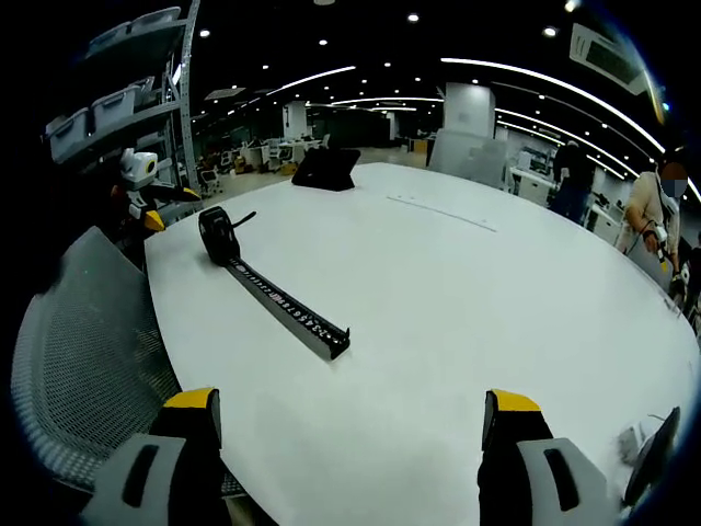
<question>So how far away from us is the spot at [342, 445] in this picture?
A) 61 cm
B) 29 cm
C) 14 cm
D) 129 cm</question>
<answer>C</answer>
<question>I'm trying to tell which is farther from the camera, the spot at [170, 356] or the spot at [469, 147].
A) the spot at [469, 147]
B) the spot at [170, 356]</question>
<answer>A</answer>
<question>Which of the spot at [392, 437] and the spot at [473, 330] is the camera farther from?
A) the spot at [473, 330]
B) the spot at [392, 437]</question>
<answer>A</answer>
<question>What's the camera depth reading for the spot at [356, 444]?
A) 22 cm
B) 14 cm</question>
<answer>B</answer>
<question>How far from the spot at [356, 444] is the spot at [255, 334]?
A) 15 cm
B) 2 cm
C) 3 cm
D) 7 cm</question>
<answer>A</answer>
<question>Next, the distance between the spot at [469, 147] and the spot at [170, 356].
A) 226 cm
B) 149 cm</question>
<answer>B</answer>
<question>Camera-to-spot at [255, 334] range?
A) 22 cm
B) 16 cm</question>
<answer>A</answer>
